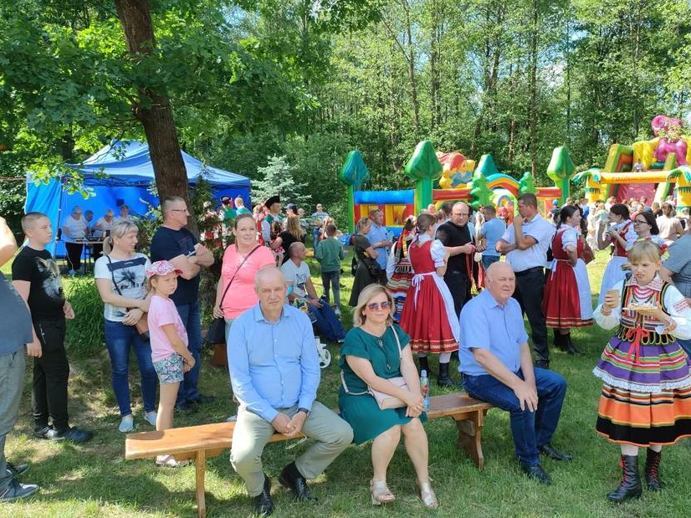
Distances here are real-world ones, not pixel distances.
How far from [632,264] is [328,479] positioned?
2.32 metres

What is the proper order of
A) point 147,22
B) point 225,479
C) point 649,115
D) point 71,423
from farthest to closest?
point 649,115, point 147,22, point 71,423, point 225,479

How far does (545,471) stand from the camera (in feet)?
12.4

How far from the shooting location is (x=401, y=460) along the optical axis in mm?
4001

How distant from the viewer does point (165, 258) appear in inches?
184

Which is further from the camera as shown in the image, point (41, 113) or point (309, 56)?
point (309, 56)

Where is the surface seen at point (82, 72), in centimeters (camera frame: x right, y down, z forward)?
(-205, -145, 456)

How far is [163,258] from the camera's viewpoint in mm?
4659

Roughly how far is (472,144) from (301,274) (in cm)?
2420

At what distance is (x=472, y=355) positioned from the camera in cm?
397

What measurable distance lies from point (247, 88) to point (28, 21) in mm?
1943

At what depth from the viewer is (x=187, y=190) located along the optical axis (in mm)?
6324

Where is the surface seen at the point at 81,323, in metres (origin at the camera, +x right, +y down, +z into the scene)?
(-2.69, 0.65, 6.03)

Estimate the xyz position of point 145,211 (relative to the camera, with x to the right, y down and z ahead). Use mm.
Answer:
(-4805, -1149, 14090)

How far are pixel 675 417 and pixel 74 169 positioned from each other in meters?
6.82

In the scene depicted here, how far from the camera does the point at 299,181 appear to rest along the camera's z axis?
24.2 meters

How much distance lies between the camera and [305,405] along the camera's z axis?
137 inches

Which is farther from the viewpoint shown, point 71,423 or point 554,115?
point 554,115

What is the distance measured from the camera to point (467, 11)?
86.9ft

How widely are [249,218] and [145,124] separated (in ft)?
7.13

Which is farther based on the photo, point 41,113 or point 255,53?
point 255,53

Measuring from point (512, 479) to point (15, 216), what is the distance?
17316 millimetres

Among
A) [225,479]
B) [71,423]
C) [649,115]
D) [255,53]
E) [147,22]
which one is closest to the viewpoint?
[225,479]
